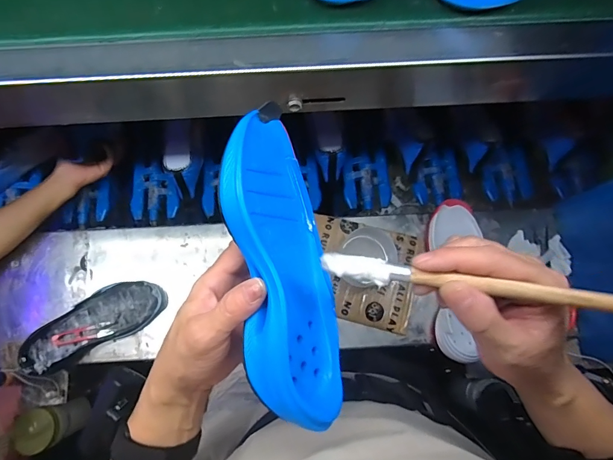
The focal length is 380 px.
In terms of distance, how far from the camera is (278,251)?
0.973ft

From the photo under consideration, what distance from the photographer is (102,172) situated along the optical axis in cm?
68.8

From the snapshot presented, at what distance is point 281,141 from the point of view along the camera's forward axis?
1.052 feet

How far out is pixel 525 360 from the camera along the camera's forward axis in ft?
0.83

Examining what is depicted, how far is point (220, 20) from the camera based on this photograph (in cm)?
35.8

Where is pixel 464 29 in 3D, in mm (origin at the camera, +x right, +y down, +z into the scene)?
(150, -191, 376)

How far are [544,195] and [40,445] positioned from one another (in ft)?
3.59

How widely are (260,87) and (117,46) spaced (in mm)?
450

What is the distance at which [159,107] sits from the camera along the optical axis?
76.7 centimetres

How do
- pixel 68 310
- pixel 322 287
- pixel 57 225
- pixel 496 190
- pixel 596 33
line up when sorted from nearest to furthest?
pixel 322 287 < pixel 596 33 < pixel 68 310 < pixel 57 225 < pixel 496 190

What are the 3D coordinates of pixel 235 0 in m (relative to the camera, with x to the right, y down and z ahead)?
(-0.069, -0.222, 0.364)

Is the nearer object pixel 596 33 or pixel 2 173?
pixel 596 33

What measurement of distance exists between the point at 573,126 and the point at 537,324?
26.98 inches

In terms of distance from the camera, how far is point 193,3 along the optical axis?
0.36 meters

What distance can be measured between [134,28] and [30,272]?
0.54 meters

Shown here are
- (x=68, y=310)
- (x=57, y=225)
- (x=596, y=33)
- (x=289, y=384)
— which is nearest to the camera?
(x=289, y=384)

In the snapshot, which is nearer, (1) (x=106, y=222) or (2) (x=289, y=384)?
(2) (x=289, y=384)

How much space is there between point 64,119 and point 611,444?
2.862 ft

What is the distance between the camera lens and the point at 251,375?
261 millimetres

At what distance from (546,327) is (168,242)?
60.1cm

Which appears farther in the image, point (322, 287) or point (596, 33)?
point (596, 33)

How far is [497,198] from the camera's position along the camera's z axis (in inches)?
32.63

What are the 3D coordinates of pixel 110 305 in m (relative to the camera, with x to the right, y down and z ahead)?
(-0.346, 0.134, 0.643)
